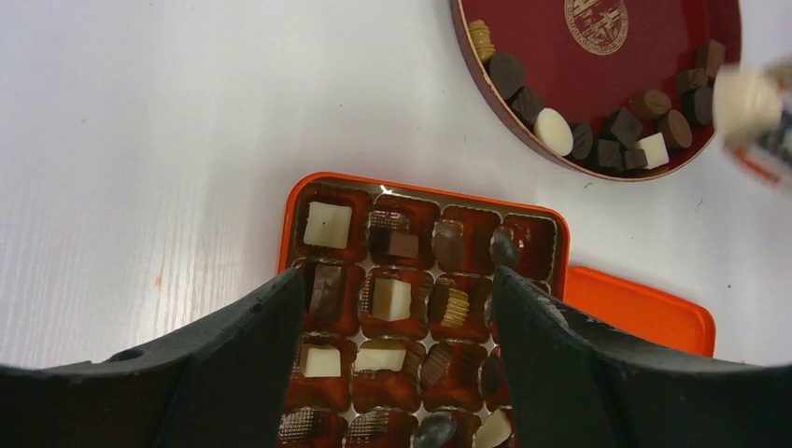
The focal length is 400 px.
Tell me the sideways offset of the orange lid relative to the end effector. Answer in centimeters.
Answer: right by 21.5
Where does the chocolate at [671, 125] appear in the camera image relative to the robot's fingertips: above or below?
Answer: Above
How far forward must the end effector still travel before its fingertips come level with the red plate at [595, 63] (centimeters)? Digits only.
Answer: 24.8
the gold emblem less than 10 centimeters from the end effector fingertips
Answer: No
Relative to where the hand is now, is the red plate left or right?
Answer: right
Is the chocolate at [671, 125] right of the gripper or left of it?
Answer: right
